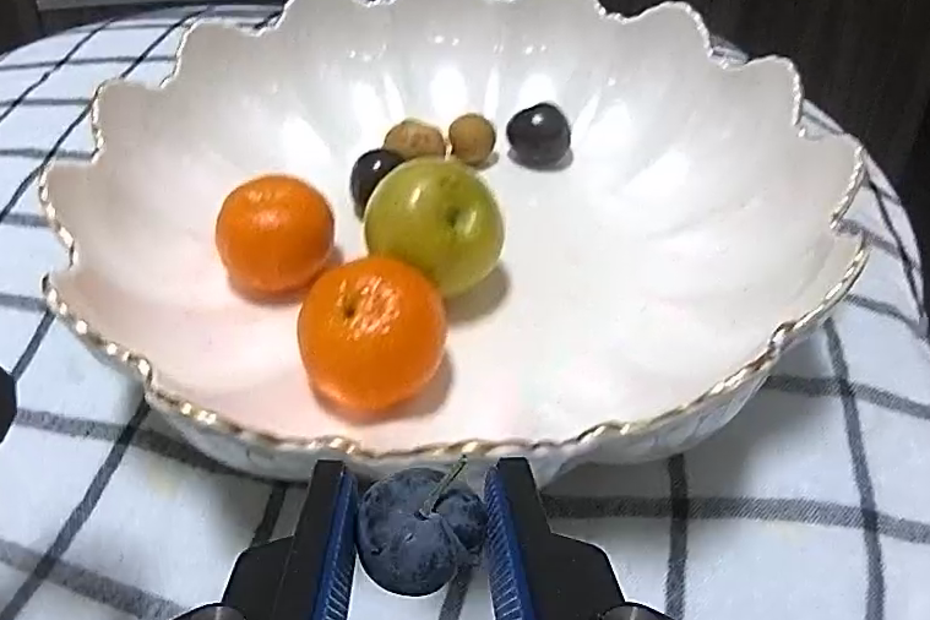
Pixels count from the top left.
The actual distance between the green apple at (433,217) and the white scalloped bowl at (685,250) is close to 0.106 metres.
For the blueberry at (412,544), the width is 0.020 metres.
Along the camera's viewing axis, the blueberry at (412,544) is 0.111 metres out.
